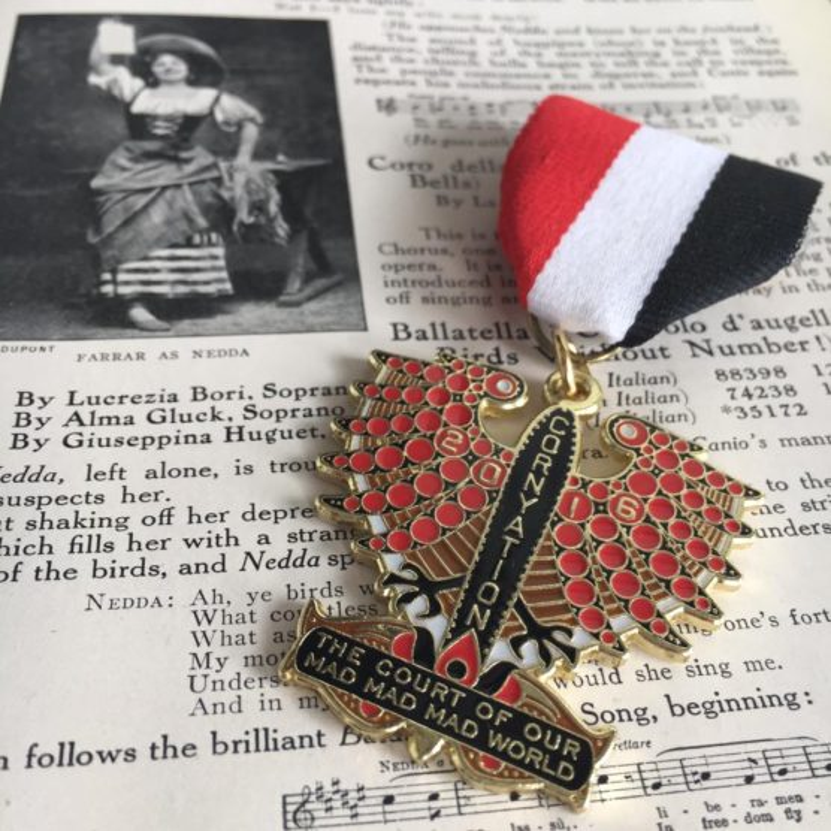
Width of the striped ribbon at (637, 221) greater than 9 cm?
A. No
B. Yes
A. No
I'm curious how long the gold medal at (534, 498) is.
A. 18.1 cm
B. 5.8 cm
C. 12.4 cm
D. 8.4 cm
D. 8.4 cm
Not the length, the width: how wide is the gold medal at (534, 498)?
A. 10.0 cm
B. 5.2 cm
B. 5.2 cm
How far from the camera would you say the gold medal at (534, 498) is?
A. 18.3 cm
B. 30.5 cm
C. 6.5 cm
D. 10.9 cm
A. 18.3 cm
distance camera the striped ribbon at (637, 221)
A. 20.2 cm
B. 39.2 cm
A. 20.2 cm
